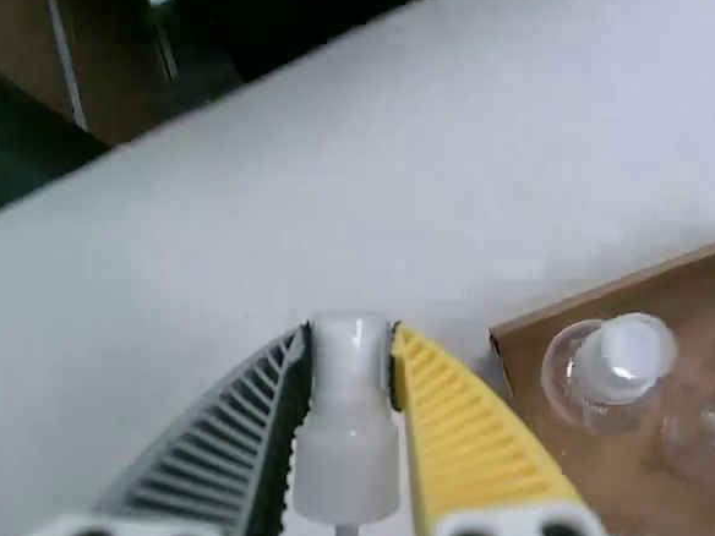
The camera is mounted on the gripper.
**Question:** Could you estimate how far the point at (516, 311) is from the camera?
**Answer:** 32.7 cm.

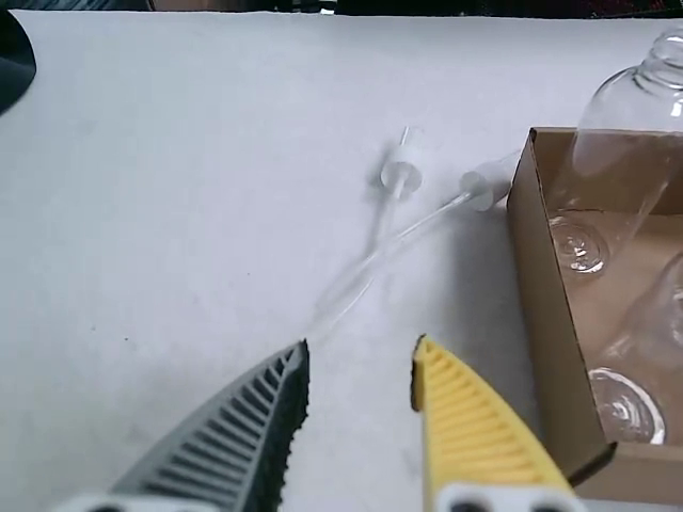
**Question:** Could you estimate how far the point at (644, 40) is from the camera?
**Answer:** 32.4 cm.

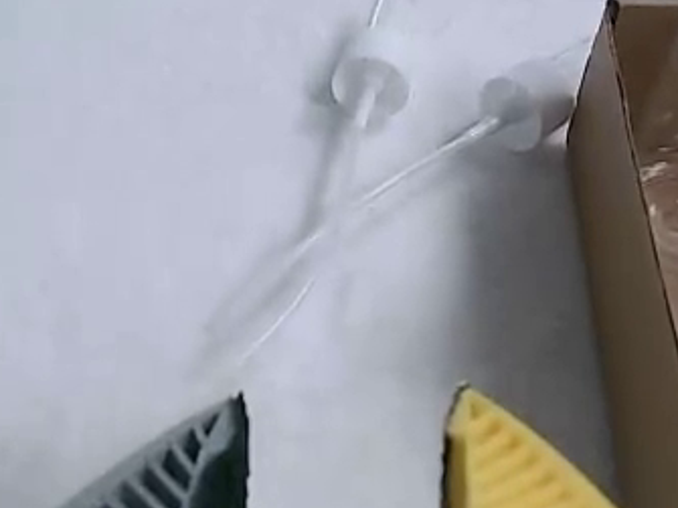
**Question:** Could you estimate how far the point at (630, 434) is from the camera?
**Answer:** 18.7 cm.

